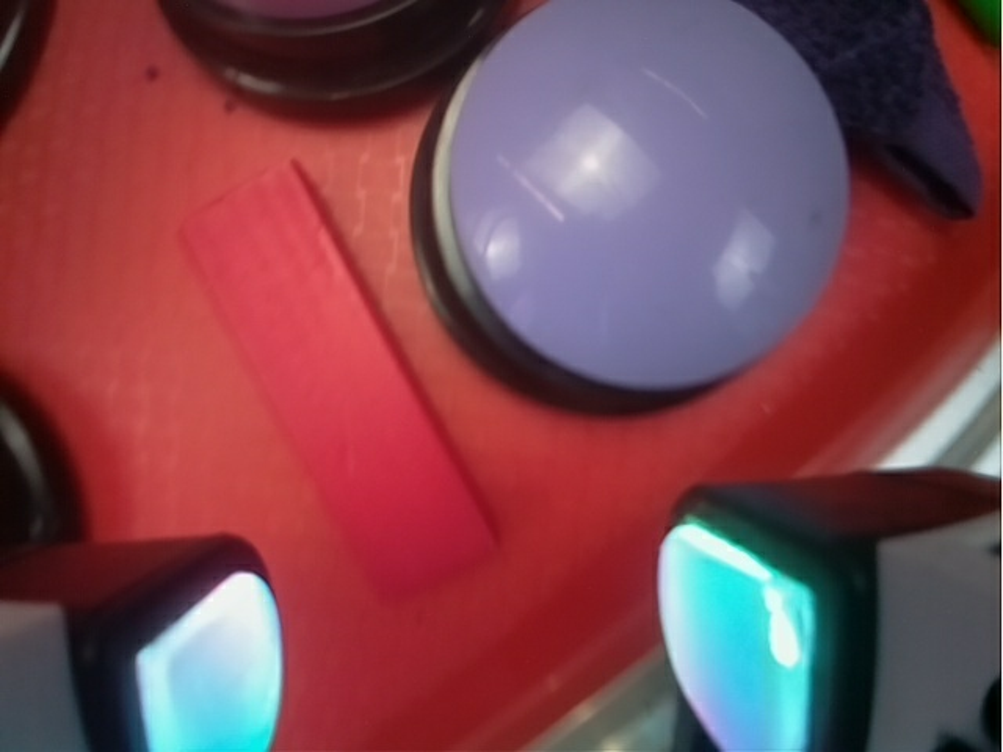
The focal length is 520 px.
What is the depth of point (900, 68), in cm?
9.9
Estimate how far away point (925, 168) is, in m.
0.107
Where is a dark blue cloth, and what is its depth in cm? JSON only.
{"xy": [879, 79], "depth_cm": 9.9}
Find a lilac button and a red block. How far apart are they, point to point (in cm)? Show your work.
Lilac button: pixel (648, 188), depth ≈ 8.3 cm
Red block: pixel (336, 378), depth ≈ 10.7 cm
Difference in the image plane ≈ 6.5 cm
Depth difference = 10.7 − 8.3 = 2.4 cm
Straight-line distance = √(difference in the image plane² + depth difference²) = √(6.5² + 2.4²) = 6.9 cm
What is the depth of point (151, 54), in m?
0.116
